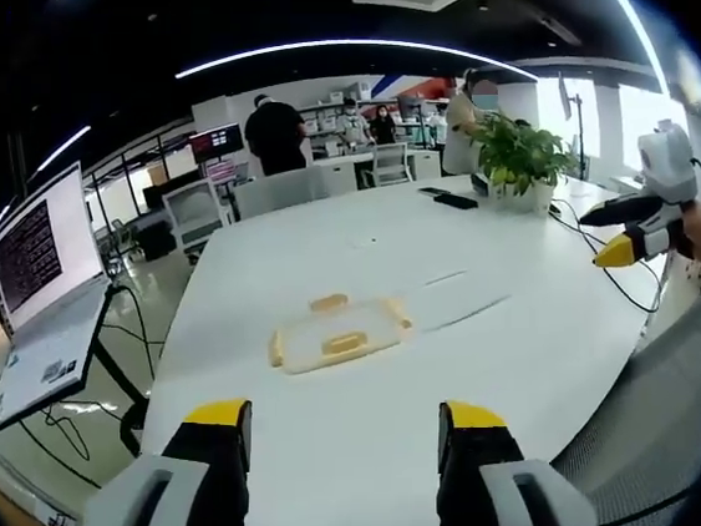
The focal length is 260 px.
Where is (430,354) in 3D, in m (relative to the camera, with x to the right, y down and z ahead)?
(0.103, 0.116, 0.314)

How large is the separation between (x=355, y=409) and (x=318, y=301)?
0.18 m

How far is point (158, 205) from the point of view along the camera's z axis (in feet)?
13.11

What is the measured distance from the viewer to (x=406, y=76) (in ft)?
16.93

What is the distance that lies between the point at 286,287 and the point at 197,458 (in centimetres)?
47.1

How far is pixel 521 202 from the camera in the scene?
29.22 inches

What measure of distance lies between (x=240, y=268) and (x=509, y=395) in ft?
2.07

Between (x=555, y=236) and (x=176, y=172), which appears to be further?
(x=176, y=172)

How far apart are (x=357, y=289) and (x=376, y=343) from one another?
0.467 ft

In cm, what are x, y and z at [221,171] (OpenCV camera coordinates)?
(-163.4, -119.4, 293.1)

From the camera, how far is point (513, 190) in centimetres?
73.2

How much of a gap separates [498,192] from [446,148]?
1.07 metres

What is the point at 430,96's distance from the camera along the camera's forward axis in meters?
5.46

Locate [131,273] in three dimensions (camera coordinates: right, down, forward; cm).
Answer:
(-369.7, 9.3, 331.1)

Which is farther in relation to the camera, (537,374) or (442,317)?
(442,317)

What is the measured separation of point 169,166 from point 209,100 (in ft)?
5.52

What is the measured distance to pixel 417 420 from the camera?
23.4 centimetres

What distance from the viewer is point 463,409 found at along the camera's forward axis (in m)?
0.09

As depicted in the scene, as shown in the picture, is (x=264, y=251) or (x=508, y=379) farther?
(x=264, y=251)

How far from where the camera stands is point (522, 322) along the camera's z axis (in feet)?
1.08

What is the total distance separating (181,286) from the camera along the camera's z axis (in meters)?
2.64

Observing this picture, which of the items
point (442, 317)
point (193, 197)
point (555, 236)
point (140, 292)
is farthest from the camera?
point (140, 292)

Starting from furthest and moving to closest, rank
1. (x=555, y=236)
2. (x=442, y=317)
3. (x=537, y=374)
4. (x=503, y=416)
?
(x=555, y=236) → (x=442, y=317) → (x=537, y=374) → (x=503, y=416)
